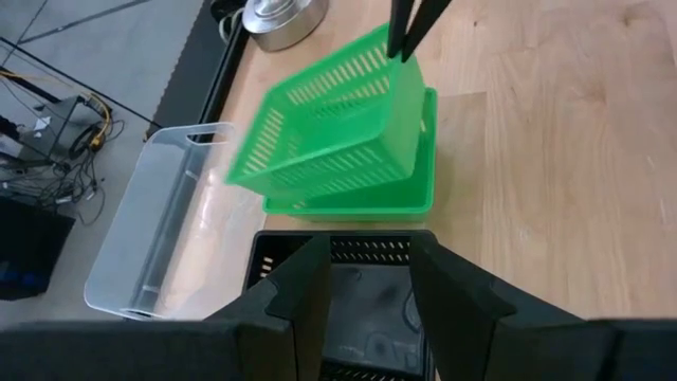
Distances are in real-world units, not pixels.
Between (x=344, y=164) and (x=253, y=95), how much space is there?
29.4 cm

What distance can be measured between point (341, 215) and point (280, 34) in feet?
1.00

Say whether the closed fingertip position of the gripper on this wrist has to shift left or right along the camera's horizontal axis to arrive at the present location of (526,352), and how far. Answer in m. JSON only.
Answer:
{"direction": "right", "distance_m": 0.017}

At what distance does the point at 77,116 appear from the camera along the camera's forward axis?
7.846 feet

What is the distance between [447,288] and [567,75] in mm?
310

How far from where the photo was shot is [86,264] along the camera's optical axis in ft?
5.88

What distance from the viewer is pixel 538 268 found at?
0.819ft

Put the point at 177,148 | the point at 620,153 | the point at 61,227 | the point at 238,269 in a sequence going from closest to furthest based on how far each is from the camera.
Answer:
the point at 620,153 → the point at 238,269 → the point at 177,148 → the point at 61,227

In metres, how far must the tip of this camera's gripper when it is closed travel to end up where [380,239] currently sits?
0.15

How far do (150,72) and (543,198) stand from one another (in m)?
2.65

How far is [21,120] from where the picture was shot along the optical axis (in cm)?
254.3

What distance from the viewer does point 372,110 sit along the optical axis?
31.1 cm

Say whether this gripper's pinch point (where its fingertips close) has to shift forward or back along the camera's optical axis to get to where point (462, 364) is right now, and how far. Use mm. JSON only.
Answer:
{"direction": "back", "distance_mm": 38}

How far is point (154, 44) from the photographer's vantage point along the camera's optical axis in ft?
8.04

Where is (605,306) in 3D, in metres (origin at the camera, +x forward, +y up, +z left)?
(0.225, -0.075, -0.175)

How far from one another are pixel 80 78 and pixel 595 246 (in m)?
3.48

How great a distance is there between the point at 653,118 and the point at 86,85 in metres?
3.28

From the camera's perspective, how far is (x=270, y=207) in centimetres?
30.3

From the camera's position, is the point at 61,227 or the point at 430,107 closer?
the point at 430,107

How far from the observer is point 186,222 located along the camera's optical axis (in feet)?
1.37

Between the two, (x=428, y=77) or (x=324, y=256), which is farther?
(x=428, y=77)

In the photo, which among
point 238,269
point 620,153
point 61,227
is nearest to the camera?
point 620,153

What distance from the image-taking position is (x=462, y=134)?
1.045 feet

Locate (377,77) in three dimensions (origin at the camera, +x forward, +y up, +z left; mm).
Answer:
(284, 96, -30)

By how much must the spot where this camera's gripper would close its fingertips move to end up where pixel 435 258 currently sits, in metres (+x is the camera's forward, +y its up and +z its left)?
(-0.024, 0.003, -0.013)

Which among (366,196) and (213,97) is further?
(213,97)

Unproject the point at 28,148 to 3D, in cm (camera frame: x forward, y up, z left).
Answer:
(232.9, 31.1, 215.3)
